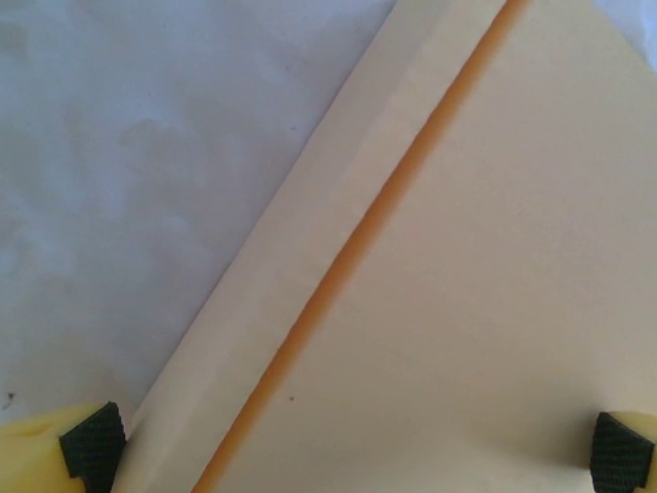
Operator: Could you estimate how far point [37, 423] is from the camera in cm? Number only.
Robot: 8.4
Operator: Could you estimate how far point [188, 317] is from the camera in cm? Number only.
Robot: 10.6
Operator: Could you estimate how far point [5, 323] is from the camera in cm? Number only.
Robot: 9.7
